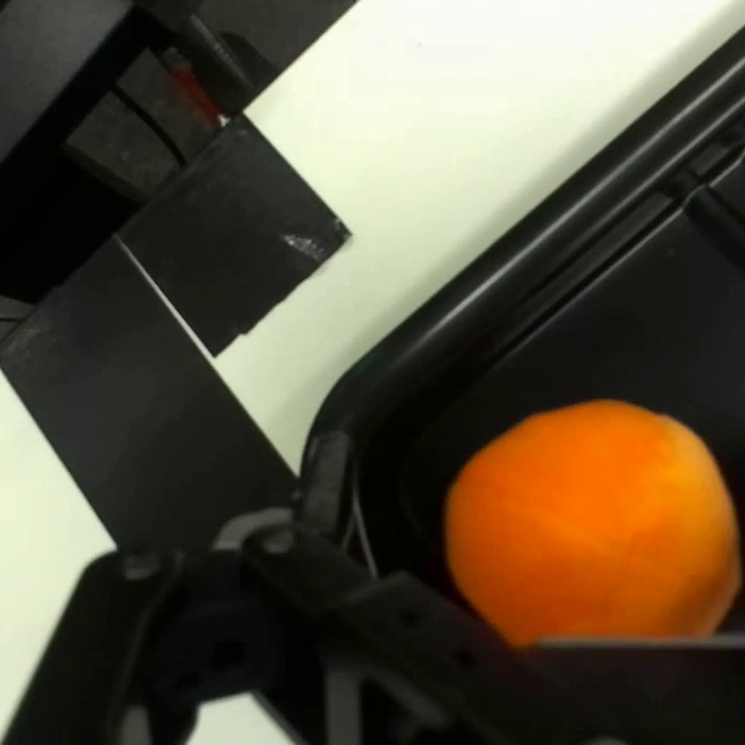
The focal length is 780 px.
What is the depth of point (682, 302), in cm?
18.2
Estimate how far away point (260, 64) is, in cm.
24.7
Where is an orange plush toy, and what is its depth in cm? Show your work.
Position in the image: (591, 519)
Endpoints: (446, 528), (734, 514)
Size in pixels = sqrt((734 - 446)^2 + (528 - 514)^2) = 288 px
True size ≈ 5.4 cm
Depth = focal length * true size / size in pixels = 780 * 5.4 / 288 = 14.6 cm
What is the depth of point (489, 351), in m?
0.18
